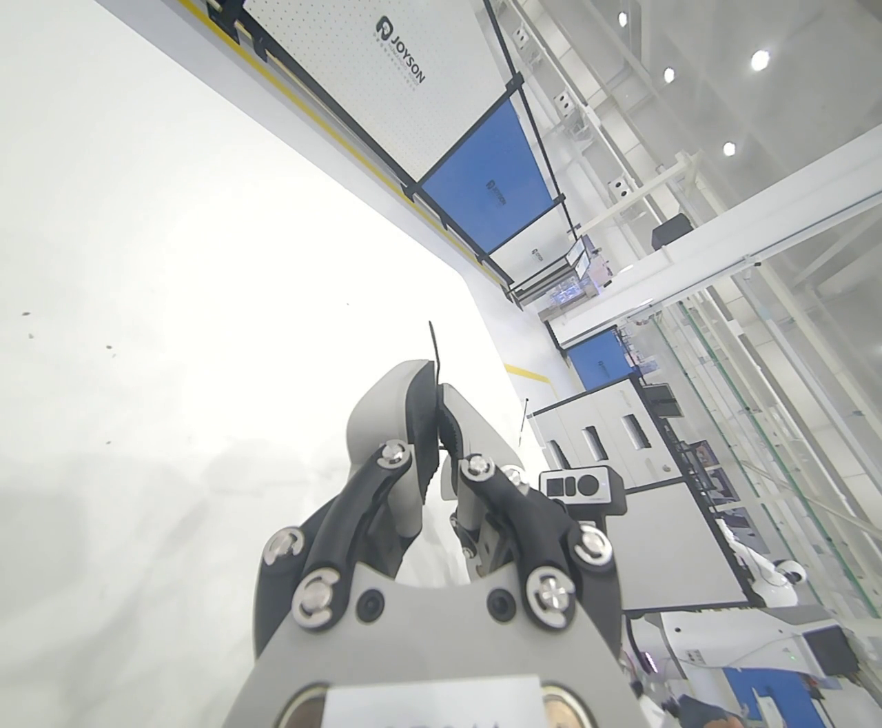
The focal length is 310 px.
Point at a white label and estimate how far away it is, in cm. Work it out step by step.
Location: (488, 701)
Edges: (326, 701), (541, 701)
Size in the image = 541 - 326 = 215 px
True size ~ 3.4 cm
Depth = focal length * true size / size in the image = 310 * 3.4 / 215 = 4.9 cm
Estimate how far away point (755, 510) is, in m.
4.00
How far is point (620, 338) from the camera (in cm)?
380.2
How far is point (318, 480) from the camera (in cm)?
21.9
